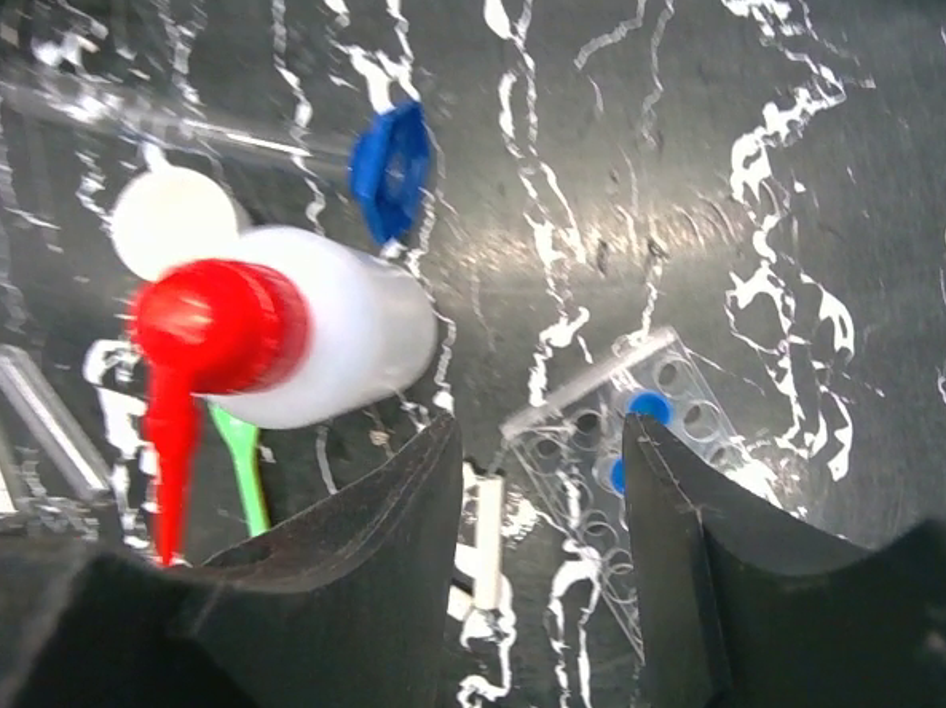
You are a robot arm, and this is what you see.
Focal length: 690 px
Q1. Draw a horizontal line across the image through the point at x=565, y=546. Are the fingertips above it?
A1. yes

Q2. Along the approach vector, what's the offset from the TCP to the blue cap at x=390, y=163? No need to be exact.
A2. 13 cm

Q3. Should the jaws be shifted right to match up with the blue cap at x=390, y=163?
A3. no

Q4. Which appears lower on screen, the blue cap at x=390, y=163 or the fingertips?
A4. the fingertips

